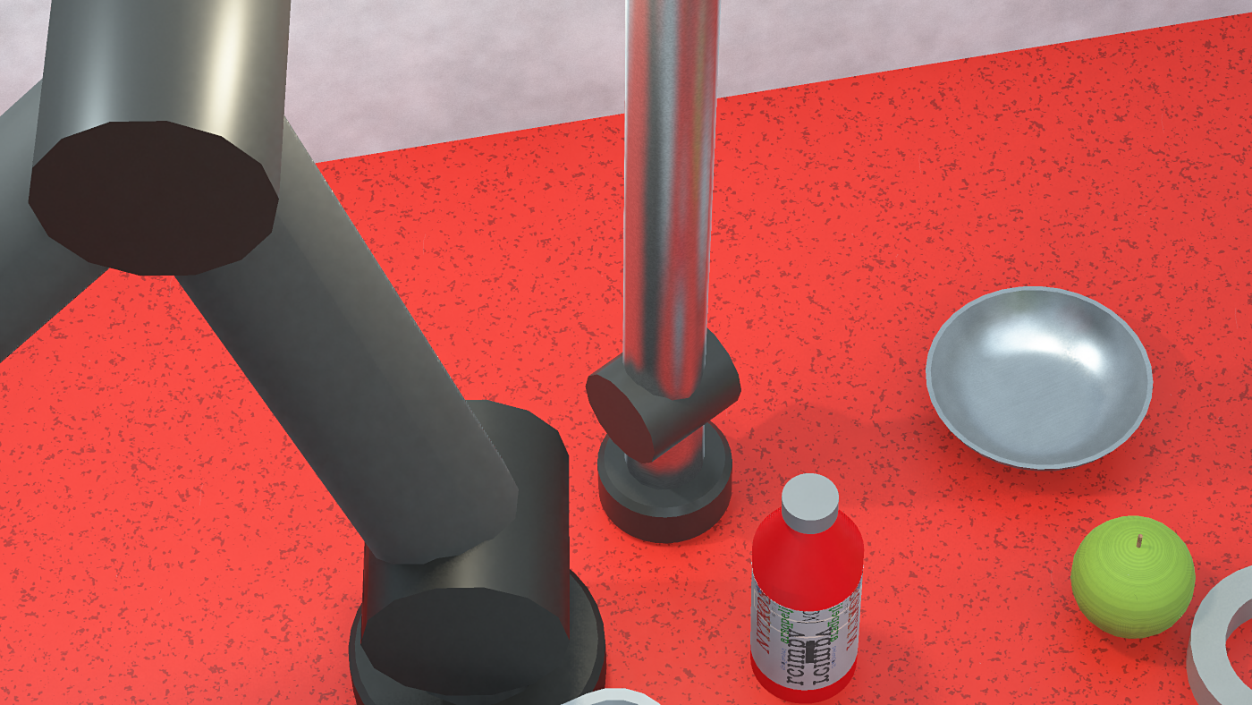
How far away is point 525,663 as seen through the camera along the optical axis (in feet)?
5.95

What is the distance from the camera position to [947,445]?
2022mm

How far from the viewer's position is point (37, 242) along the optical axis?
4.997 ft

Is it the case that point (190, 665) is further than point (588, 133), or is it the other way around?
point (588, 133)

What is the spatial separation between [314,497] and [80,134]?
57.7 cm

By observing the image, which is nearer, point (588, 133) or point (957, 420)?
point (957, 420)

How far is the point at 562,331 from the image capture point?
2.08 meters

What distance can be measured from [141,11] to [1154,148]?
85.5cm

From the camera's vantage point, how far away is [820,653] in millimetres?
1878

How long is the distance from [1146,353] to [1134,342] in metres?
0.01

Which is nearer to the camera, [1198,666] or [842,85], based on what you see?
[1198,666]

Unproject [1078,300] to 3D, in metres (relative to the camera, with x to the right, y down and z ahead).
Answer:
(0.270, -0.031, 2.044)

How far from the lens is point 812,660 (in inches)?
74.12

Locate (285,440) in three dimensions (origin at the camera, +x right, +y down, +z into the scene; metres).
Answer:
(-0.202, 0.052, 2.034)

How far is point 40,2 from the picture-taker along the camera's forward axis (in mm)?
1999

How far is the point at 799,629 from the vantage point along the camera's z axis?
185.7cm

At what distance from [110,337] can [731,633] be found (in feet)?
1.41

